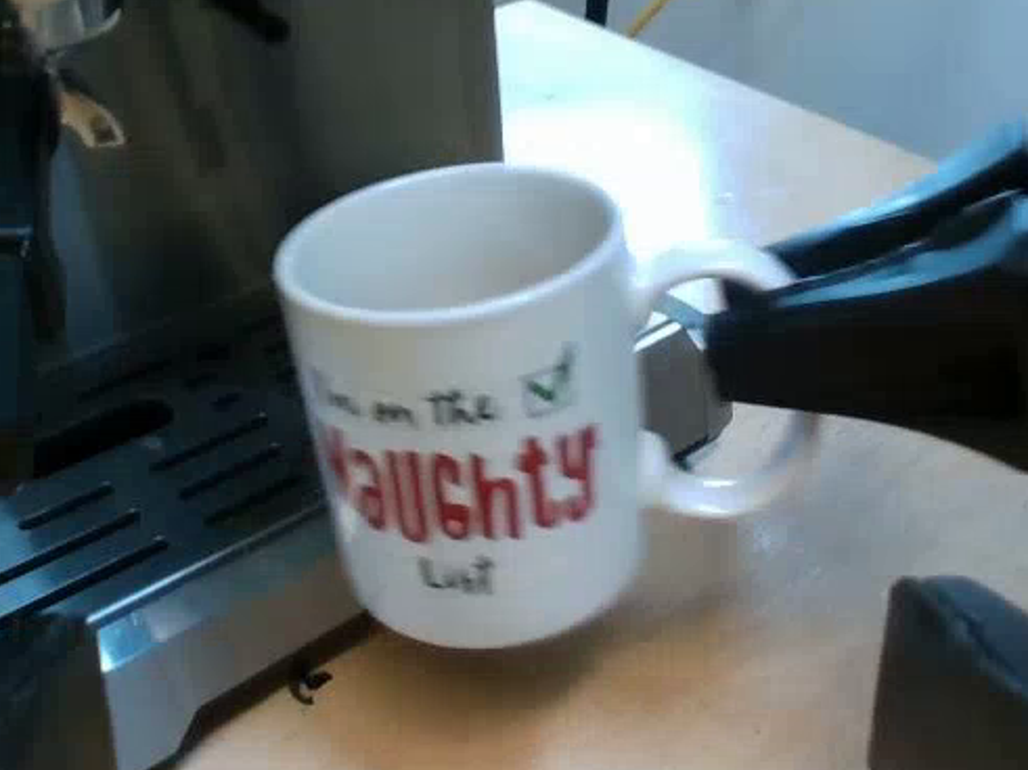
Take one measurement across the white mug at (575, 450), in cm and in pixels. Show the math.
Physical size: about 11.0 cm
Opposite edges: (507, 166), (612, 604)
Size in pixels = sqrt((612 - 507)^2 + (604 - 166)^2) = 450 px
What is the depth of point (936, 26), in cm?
131.1
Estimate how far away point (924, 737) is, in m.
0.110
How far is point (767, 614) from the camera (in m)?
0.421
